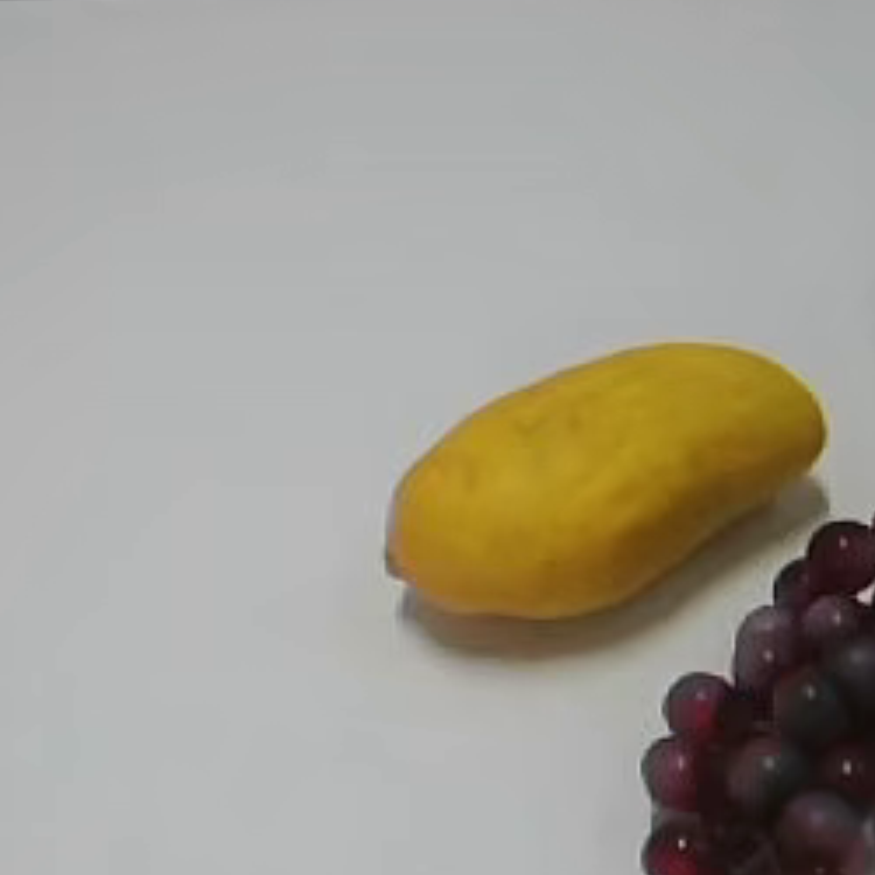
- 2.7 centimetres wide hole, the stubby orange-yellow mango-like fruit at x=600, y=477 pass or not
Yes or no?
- no
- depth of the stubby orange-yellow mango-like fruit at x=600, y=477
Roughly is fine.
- Approximately 42 centimetres.
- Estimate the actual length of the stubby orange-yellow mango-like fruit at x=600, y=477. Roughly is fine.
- Looks like 11 centimetres.
